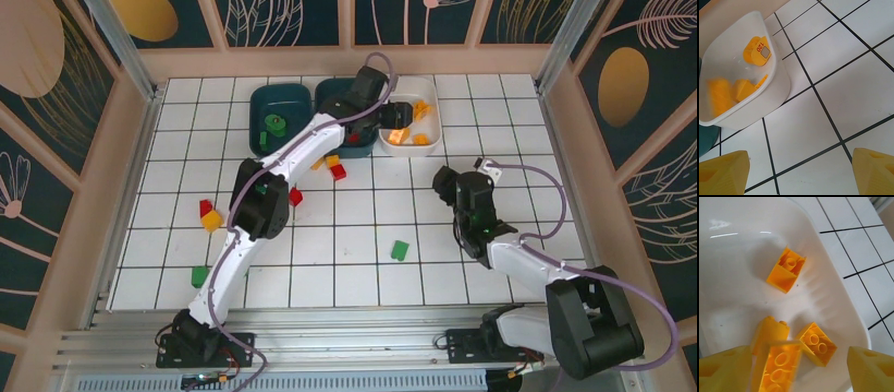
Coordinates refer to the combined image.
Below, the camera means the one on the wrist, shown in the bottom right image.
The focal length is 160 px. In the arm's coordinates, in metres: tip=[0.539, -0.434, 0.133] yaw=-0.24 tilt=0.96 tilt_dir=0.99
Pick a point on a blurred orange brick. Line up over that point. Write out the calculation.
Blurred orange brick: pixel (776, 367)
Where the gripper would land: (770, 358)
Gap right in the picture ~ 0.006 m
Gap up in the picture ~ -0.008 m
Picture right, in the arm's axes = (cos(yaw), sin(yaw)) = (cos(-0.24), sin(-0.24)) = (0.971, -0.238)
Picture up, in the arm's axes = (-sin(yaw), cos(yaw)) = (0.238, 0.971)
Move = gap right * picture right + gap up * picture up = 0.006 * (0.971, -0.238) + (-0.008) * (0.238, 0.971) = (0.004, -0.009) m
Goal = tip + move = (0.539, -0.434) + (0.004, -0.009) = (0.543, -0.443) m
Length of the move = sqrt(0.004**2 + (-0.009)**2) = 0.010 m
Lined up to begin with (within 0.02 m)? 0.010 < 0.02, so yes
